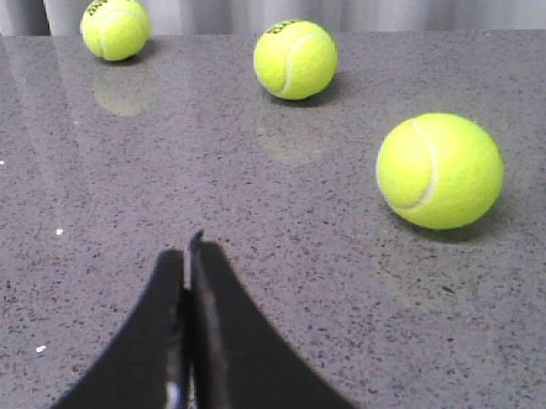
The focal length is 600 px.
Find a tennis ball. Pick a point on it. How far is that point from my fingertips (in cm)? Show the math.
Where the fingertips would meet: pixel (192, 291), depth ~ 11.7 cm
Tennis ball: pixel (440, 171), depth ~ 31.9 cm
Forward = object depth - fingertip depth = 31.9 - 11.7 = 20.2 cm
Right of the fingertips ~ 13.1 cm
Down from the fingertips ~ -0.9 cm
Straight-line distance = sqrt(forward**2 + right**2 + down**2) = sqrt(20.2**2 + 13.1**2 + (-0.9)**2) = 24.1 cm
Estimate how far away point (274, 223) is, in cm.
36.8
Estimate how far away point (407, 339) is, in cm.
28.6
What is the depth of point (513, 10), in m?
0.60
